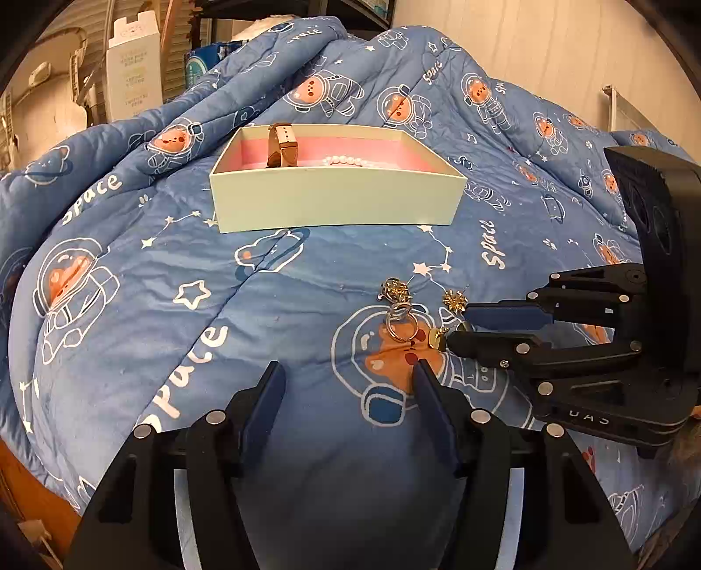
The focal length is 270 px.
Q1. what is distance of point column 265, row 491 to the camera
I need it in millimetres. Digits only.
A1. 76

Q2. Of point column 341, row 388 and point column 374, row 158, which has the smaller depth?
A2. point column 341, row 388

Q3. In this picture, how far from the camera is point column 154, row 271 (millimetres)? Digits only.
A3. 140

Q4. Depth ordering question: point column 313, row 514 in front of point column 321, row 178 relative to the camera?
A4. Yes.

